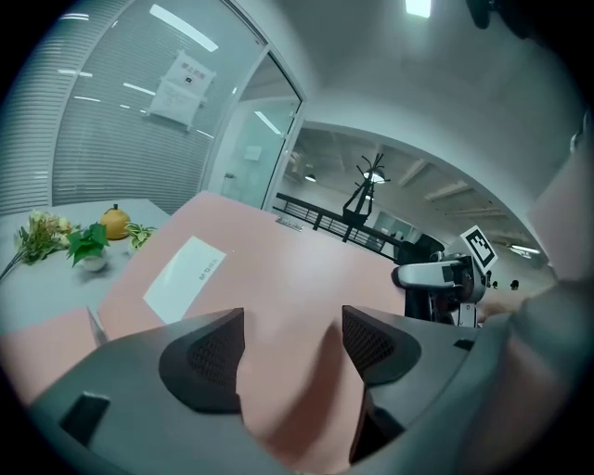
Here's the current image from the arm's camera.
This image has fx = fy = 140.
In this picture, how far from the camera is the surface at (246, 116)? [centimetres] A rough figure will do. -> 157 centimetres, roughly.
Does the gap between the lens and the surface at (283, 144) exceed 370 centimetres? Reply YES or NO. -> NO
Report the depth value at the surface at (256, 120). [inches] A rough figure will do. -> Close to 63 inches.
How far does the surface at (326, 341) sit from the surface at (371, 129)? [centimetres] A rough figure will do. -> They're about 215 centimetres apart.
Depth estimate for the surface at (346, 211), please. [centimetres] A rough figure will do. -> Estimated at 132 centimetres.
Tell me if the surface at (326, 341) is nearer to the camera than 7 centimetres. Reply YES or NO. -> NO
